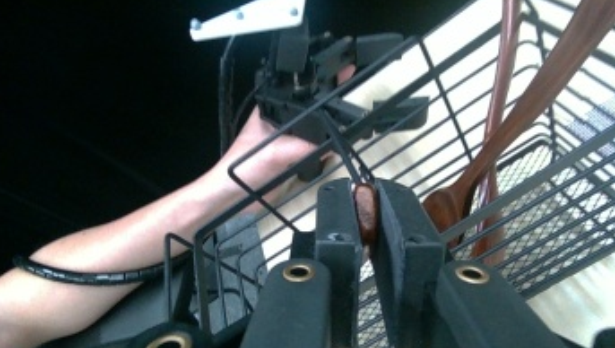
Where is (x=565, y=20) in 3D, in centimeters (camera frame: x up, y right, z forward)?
(12.8, 21.6, 31.8)

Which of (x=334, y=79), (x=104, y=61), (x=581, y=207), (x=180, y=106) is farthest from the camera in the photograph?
(x=180, y=106)

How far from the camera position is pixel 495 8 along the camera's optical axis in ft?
1.215

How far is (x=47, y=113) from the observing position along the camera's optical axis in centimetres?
102.1

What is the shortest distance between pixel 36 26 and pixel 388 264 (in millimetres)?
1037

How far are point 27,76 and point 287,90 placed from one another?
0.927 meters

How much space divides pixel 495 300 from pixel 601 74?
0.297 metres

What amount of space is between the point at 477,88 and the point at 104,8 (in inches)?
32.90

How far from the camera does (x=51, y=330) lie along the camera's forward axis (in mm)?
358

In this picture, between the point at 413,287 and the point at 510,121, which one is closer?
the point at 413,287

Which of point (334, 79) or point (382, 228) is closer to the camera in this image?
point (382, 228)

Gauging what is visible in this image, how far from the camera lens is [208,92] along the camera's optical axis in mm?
1054

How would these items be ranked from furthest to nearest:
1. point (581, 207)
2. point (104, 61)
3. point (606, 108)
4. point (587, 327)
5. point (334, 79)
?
point (104, 61)
point (334, 79)
point (606, 108)
point (581, 207)
point (587, 327)

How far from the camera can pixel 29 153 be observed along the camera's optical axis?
3.314 ft

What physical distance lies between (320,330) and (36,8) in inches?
40.62

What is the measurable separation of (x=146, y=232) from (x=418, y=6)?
906mm

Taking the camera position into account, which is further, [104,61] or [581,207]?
[104,61]

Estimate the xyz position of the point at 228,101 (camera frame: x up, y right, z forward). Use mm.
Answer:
(60, -65, 325)

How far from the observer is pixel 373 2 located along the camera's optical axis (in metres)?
0.959

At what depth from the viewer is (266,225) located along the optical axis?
1.251ft

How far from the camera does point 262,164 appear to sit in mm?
301

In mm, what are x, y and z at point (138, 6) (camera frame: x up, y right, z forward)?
(366, -367, 869)

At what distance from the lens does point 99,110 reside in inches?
40.93
